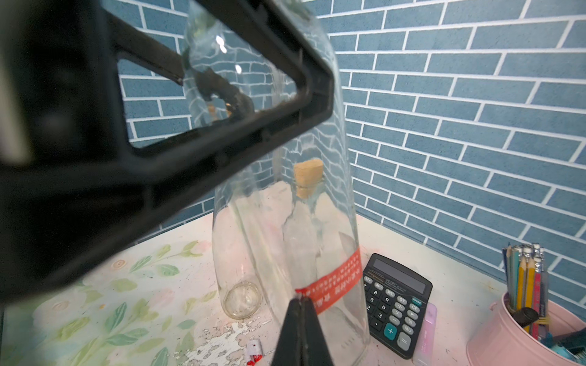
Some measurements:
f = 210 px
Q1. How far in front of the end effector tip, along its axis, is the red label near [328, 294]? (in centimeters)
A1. 1.5 cm.

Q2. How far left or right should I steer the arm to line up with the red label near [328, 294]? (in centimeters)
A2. 1.7 cm to the right.

